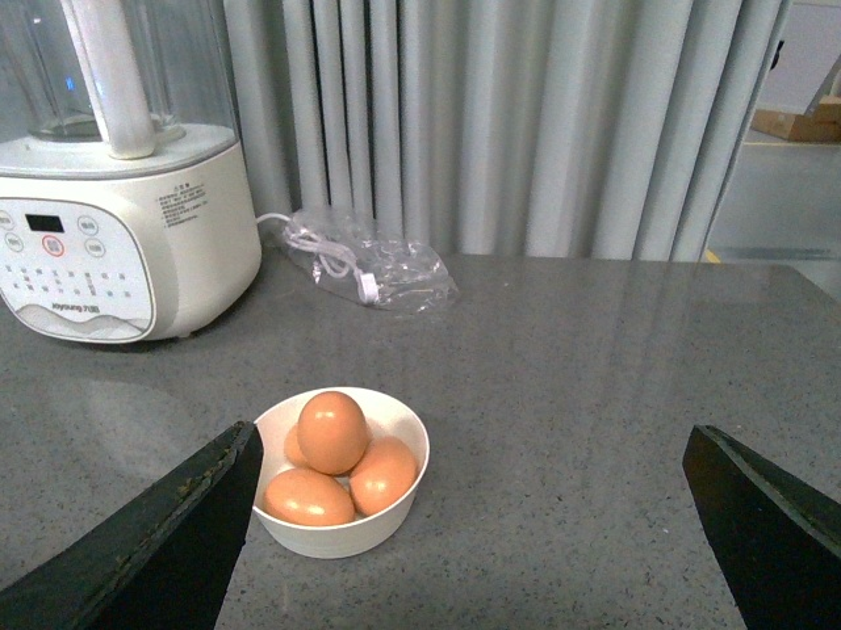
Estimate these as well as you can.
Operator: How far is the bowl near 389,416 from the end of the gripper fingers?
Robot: 10.7 inches
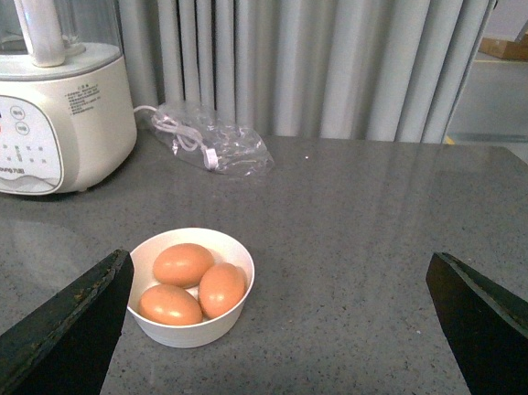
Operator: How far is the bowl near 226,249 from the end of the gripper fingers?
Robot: 10.6 inches
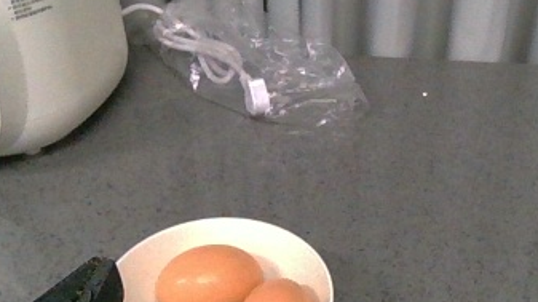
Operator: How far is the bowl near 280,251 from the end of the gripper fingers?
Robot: 10.7 inches
